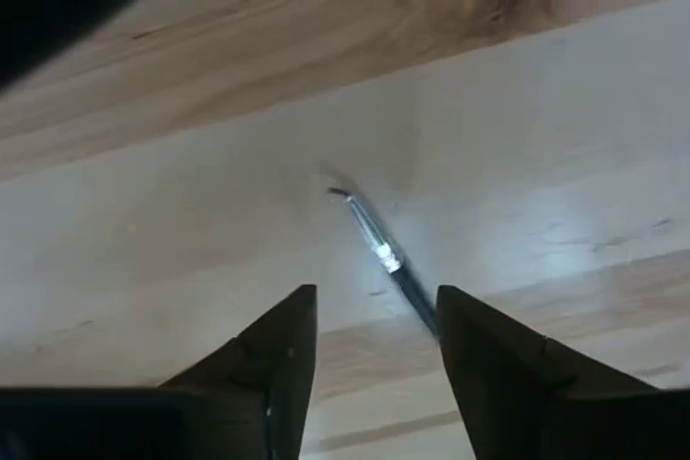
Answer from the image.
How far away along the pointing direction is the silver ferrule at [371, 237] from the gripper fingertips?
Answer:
0.7 inches
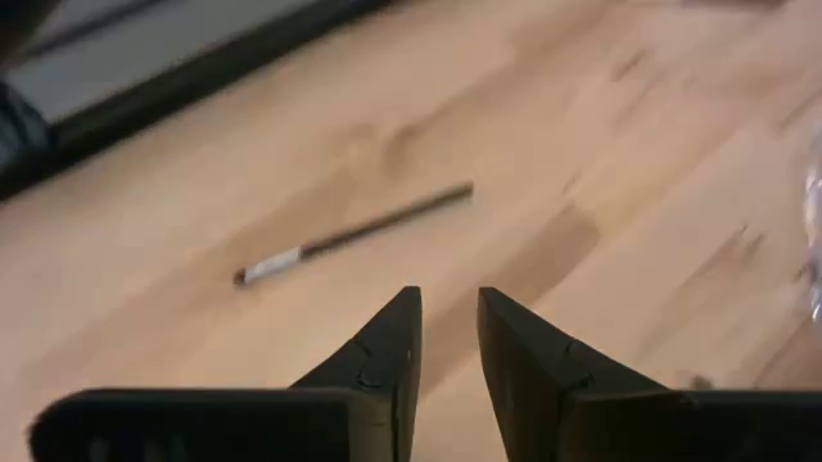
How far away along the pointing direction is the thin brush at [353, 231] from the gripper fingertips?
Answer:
4.7 inches
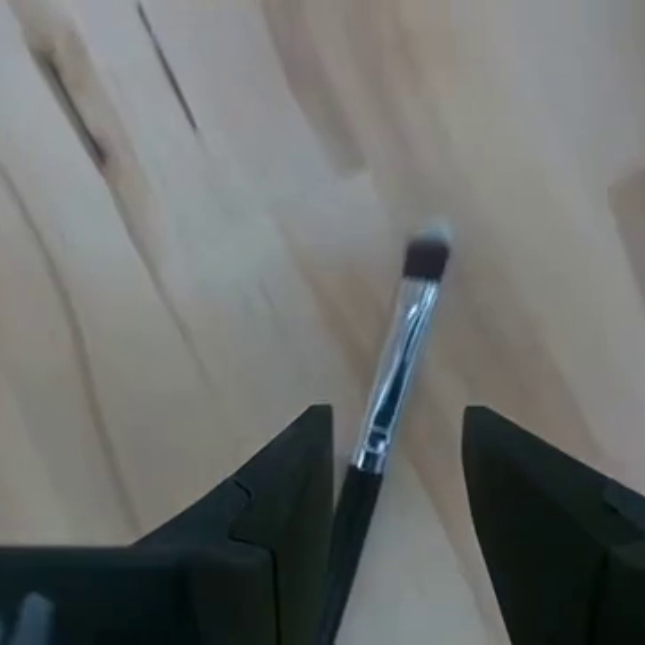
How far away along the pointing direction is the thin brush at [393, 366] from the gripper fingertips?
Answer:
0.7 inches
